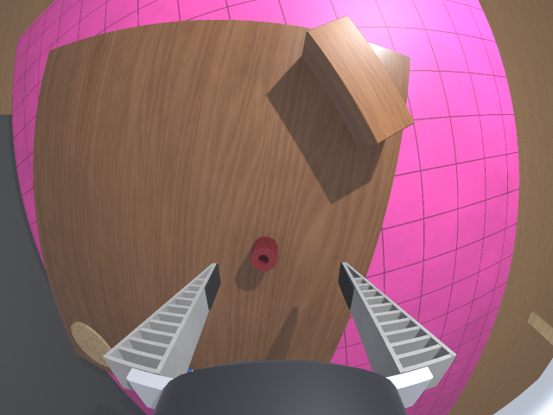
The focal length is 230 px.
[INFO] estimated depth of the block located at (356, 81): 5 in
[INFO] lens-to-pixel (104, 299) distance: 9 in
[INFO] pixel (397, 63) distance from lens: 6 in
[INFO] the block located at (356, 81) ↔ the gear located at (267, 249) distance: 5 in
